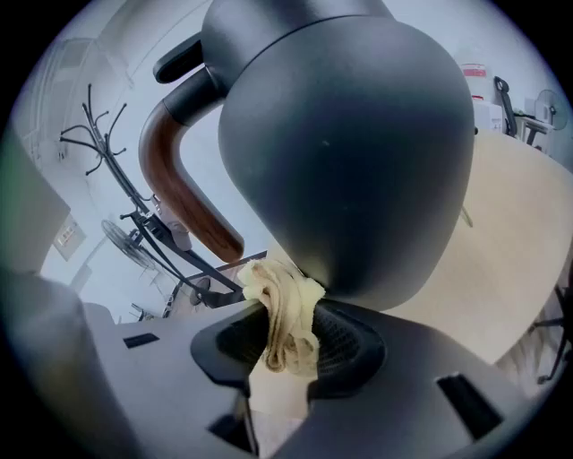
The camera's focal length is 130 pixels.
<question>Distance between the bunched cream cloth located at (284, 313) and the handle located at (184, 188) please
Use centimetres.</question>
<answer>Approx. 10.2cm</answer>
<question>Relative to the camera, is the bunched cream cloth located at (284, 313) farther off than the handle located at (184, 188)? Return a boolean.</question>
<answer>True</answer>
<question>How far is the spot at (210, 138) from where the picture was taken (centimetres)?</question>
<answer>Approx. 76.8cm</answer>
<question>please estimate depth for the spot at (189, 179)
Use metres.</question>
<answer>Approx. 0.069m</answer>
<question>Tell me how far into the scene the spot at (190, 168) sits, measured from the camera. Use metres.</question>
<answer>Approx. 0.885m</answer>
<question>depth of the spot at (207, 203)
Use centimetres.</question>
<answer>Approx. 8.0cm</answer>
